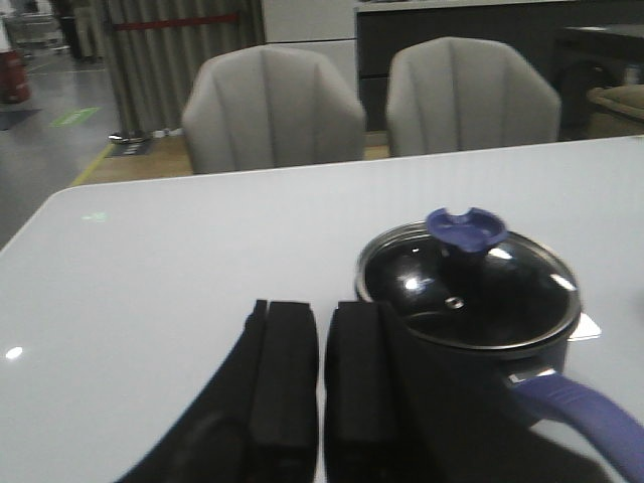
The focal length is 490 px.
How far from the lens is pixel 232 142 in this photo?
1.33 m

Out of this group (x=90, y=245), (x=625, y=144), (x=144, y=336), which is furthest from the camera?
(x=625, y=144)

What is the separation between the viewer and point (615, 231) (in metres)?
0.64

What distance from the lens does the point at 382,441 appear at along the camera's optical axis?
0.08 m

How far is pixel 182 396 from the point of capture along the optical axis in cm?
41.3

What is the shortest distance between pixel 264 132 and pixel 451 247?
1.07m

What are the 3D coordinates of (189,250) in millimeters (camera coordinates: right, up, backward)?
(-173, -40, -643)

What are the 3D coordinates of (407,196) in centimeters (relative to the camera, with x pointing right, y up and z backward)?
(13.2, 3.5, -77.2)

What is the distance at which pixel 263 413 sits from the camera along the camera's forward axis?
0.08 metres

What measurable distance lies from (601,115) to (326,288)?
5.289 ft

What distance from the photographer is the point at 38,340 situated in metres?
0.49

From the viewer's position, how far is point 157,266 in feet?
2.00

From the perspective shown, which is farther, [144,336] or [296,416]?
[144,336]

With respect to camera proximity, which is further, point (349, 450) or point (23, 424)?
point (23, 424)

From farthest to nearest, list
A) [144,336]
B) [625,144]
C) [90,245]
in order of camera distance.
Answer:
1. [625,144]
2. [90,245]
3. [144,336]

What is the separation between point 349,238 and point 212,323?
226mm

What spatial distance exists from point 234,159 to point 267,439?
4.272 feet

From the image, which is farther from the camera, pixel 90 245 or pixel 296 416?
pixel 90 245

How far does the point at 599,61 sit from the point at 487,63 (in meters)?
0.94

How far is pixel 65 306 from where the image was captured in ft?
1.76

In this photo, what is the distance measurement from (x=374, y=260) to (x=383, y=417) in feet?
1.15

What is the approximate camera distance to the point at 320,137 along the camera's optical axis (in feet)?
4.42

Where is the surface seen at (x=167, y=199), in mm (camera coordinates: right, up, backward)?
(-249, 31, -792)
